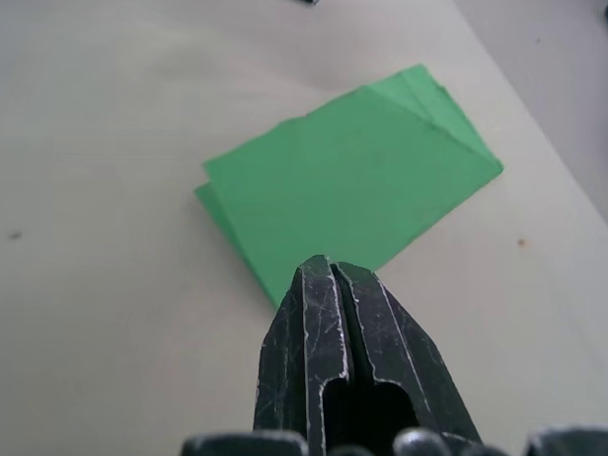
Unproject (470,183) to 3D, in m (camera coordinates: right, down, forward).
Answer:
(0.093, -0.025, 0.215)

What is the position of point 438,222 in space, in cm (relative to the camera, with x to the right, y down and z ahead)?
(6.9, -0.3, 19.7)

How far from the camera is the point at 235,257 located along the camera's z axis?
6.41 inches

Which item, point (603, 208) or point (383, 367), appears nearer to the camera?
point (383, 367)

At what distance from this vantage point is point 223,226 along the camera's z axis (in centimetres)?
16.4

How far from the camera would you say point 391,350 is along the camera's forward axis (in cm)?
6.2

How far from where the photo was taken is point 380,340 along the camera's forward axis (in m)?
0.06

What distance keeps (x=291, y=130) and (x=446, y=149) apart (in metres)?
0.09

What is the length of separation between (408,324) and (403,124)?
0.18m

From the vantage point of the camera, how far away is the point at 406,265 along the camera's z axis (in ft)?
0.59

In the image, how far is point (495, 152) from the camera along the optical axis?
0.23 meters

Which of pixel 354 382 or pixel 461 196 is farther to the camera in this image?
pixel 461 196

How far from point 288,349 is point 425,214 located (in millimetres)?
150

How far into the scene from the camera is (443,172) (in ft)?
0.70

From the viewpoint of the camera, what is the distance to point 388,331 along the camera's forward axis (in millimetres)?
66

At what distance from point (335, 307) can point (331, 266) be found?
0.70 inches

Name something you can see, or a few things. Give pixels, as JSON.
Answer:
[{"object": "paper", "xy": [346, 178]}]
